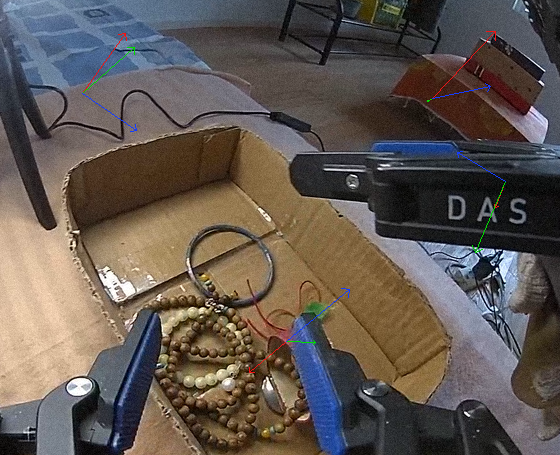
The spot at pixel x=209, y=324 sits 23cm from the camera.
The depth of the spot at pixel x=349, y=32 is 216cm.
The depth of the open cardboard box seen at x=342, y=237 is 27cm.
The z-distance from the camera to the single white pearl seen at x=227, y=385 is 20cm.
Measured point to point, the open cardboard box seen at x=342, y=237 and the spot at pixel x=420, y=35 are 286cm apart.
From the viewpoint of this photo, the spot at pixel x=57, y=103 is 36cm away.
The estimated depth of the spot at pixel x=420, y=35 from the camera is 238cm.
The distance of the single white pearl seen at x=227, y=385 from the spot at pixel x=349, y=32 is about 250cm.
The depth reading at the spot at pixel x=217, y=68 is 130cm.
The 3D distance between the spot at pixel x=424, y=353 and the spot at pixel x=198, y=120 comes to 35cm.
